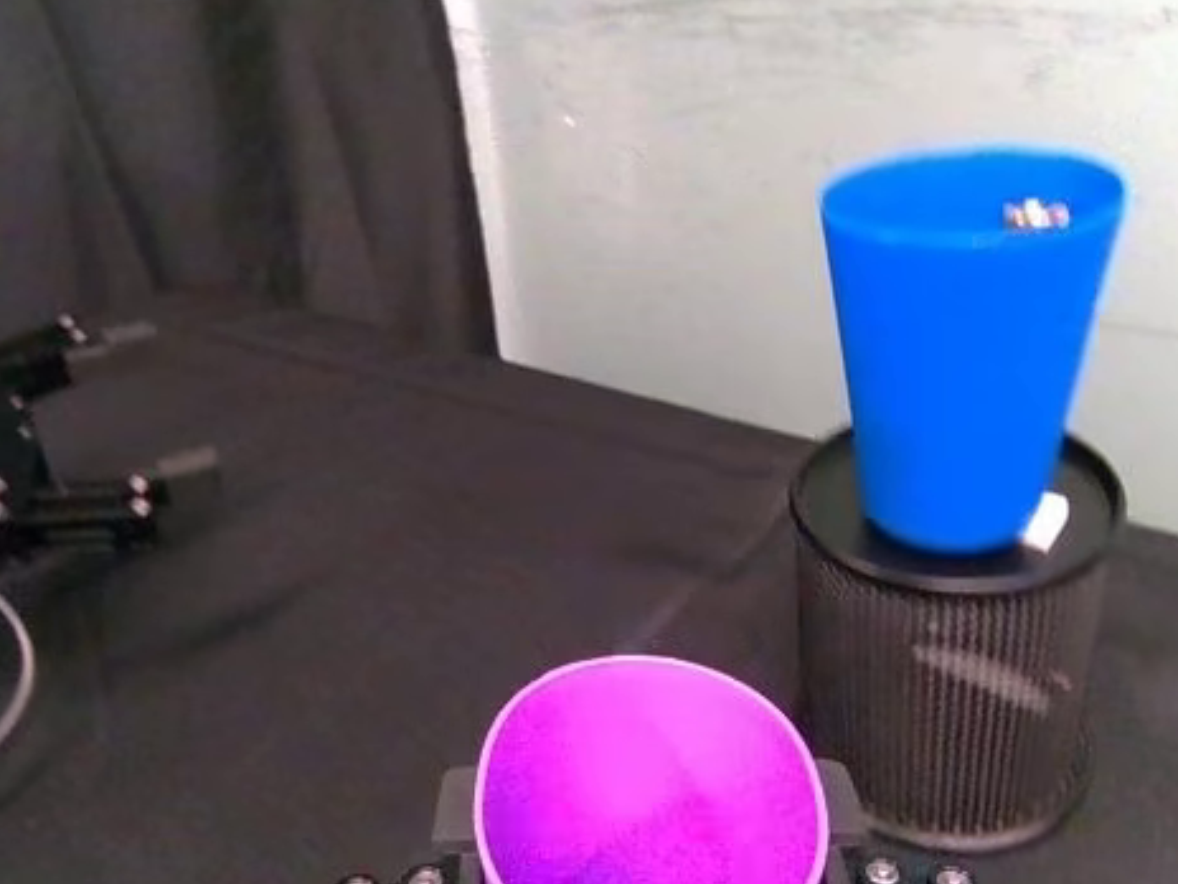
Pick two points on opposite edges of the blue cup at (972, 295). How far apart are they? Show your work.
True size ~ 9.7 cm
Edges: (972, 151), (972, 552)
Size in the image = 552 - 151 = 401 px
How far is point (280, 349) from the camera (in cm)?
68.2
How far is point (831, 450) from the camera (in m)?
0.289
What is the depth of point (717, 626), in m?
0.381
